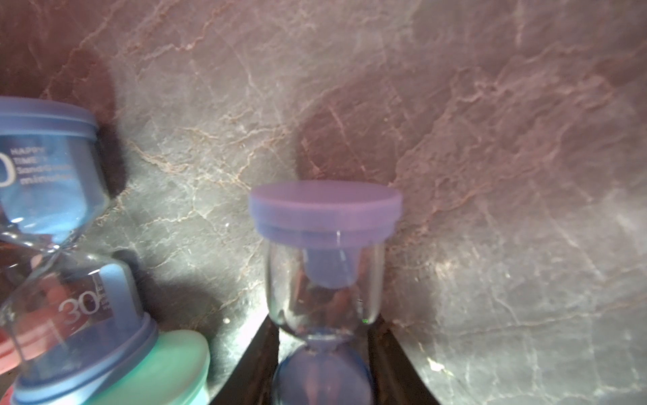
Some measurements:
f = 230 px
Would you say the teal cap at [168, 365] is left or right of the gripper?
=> left
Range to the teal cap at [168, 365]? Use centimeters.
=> roughly 9.5 cm
